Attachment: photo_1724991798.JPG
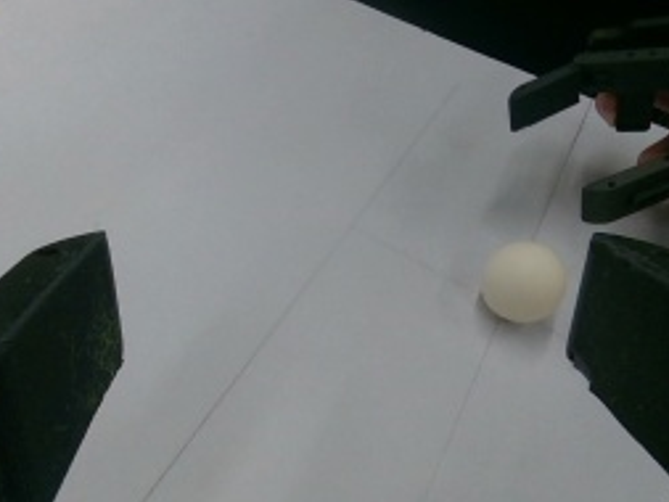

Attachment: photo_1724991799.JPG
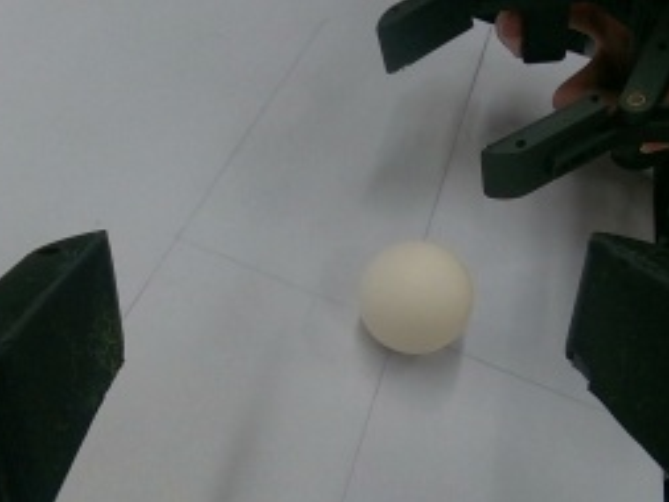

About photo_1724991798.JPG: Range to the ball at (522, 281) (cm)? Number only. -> 27.1
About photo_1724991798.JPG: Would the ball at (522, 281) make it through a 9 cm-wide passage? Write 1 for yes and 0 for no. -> 1
